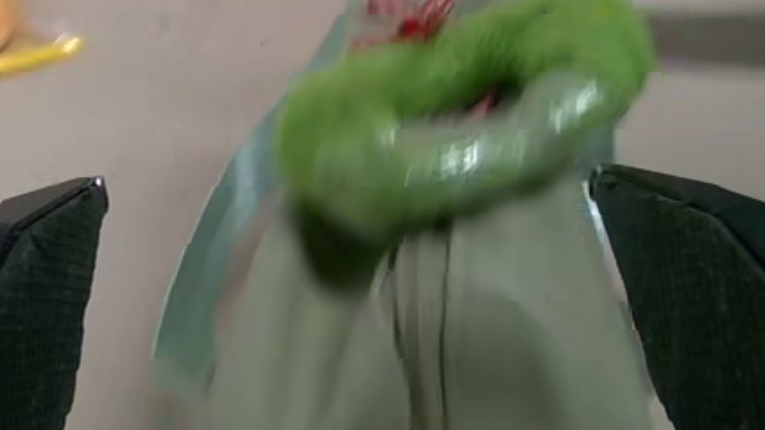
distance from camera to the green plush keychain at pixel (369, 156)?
Roughly 13.9cm.

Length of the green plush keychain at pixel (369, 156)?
Probably 8.4cm.

